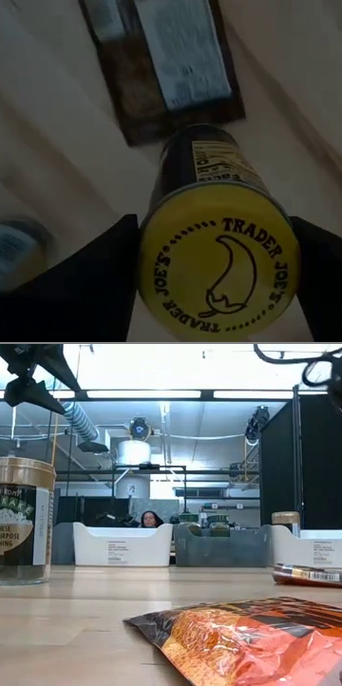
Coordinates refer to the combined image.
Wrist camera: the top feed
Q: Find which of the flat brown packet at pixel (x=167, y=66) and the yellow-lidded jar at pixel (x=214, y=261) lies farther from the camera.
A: The farther one is the flat brown packet.
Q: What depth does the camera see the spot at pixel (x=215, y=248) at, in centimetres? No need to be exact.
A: Maybe 8 cm.
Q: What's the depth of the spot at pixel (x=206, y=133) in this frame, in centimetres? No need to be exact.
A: The depth is 16 cm.
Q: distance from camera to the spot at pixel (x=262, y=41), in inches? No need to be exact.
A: About 7 in from the camera.
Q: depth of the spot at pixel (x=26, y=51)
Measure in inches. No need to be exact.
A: Maybe 7 in.
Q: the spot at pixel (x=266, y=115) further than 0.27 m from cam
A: No.
